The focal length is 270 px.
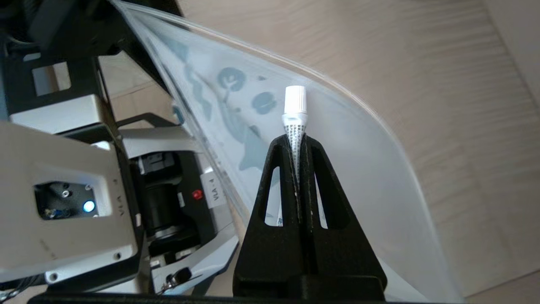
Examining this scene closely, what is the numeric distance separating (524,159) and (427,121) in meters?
0.104

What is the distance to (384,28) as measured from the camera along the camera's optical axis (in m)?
0.324

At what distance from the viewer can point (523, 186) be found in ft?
0.897

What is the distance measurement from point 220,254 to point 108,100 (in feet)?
1.529

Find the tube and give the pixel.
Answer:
(294, 110)

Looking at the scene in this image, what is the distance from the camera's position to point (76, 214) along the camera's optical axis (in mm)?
466

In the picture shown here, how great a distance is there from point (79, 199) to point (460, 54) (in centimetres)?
61.5

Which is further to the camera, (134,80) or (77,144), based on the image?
(134,80)

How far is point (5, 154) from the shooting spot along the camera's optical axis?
25.2 centimetres

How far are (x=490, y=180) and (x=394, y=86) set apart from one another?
13.8 cm

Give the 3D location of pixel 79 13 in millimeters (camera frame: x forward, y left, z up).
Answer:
(141, 101, 72)

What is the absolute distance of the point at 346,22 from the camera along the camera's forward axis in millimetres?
327

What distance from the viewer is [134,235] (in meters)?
0.459

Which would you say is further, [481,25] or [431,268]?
[481,25]

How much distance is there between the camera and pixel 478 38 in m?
0.318

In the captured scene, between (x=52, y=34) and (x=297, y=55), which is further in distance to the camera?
(x=297, y=55)

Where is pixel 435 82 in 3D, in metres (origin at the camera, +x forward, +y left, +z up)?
(0.306, -0.186, 0.079)

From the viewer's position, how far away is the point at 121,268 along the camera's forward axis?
0.443 meters
